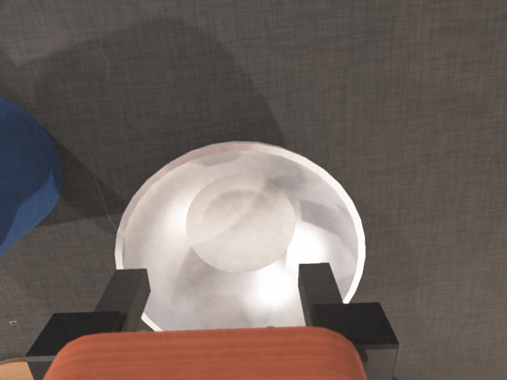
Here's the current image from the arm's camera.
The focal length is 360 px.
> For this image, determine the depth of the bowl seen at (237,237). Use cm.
Maybe 20.2 cm.
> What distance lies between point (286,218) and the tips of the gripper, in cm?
About 5.7 cm.
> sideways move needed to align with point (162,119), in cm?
3.2 cm to the left.
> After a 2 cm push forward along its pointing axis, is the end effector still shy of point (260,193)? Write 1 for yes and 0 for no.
1
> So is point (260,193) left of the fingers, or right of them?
Hmm, right.
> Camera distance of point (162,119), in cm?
18.0 cm from the camera.
